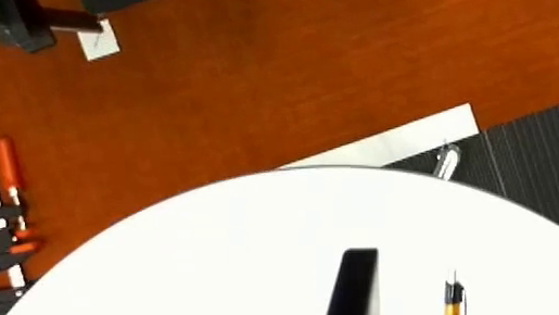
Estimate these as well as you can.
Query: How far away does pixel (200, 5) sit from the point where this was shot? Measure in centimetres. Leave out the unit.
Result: 129.6
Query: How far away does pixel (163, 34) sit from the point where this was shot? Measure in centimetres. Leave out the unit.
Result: 131.1
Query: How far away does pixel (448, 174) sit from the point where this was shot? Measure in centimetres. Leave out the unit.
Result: 125.2
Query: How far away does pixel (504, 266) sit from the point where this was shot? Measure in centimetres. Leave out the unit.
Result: 55.9
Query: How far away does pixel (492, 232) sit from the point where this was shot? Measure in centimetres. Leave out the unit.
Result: 55.6
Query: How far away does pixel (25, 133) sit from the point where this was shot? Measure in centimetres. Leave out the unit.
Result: 136.3
